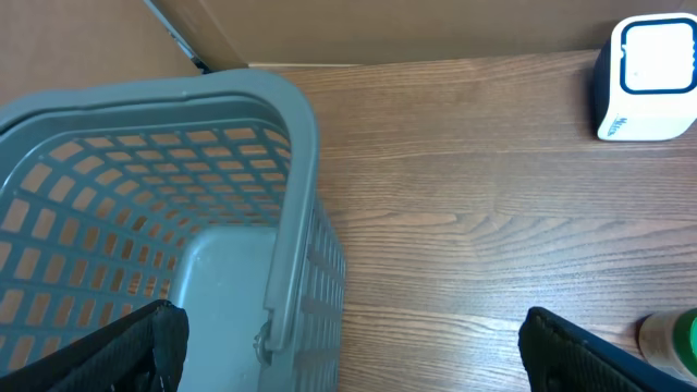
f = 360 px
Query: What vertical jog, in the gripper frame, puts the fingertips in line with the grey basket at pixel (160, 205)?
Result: Down: 12.0 centimeters
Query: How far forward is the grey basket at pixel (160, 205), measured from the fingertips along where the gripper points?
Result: 30.0 centimeters
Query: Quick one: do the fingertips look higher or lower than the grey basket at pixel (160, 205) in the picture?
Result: Lower
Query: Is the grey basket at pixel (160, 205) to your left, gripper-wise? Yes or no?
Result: Yes
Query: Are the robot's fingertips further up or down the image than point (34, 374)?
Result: Up
